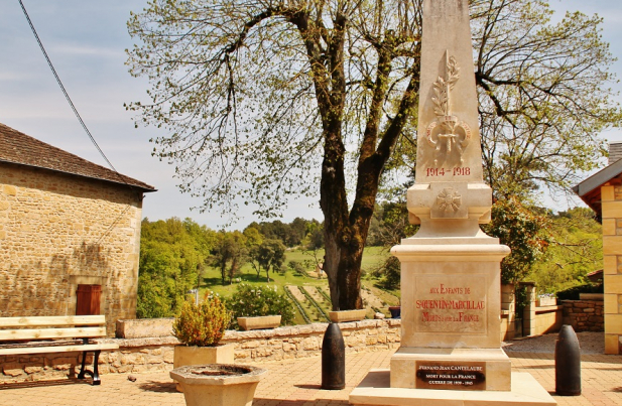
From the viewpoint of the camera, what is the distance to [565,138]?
14.5 m

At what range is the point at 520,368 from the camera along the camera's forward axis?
9.64 metres

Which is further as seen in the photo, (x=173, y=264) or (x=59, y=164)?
(x=173, y=264)

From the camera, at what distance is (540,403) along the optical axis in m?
5.12

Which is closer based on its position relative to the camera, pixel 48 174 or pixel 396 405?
pixel 396 405

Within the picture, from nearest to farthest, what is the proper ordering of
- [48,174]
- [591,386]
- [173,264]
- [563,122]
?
[591,386] → [563,122] → [48,174] → [173,264]

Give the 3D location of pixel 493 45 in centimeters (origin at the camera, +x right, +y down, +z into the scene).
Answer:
(482, -415, 1476)

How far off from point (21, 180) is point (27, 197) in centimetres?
54

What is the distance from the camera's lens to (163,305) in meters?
41.8

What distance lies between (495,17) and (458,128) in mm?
9457

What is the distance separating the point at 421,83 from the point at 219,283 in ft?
161

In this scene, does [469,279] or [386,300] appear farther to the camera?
[386,300]

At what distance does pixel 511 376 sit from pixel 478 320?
2.46ft

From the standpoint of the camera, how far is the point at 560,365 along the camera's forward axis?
715cm

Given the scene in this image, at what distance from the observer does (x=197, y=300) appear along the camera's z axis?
8.99 metres

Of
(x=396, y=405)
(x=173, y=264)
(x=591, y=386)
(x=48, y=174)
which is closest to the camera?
(x=396, y=405)

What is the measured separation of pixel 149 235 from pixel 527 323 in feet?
138

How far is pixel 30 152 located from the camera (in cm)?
1800

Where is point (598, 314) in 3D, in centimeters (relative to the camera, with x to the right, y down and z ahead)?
(865, 337, 1662)

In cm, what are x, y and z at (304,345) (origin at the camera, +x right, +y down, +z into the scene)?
(-11, 273, 1080)

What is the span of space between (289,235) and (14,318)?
52.5 meters

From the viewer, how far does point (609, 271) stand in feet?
36.2

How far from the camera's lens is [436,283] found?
6.04 metres
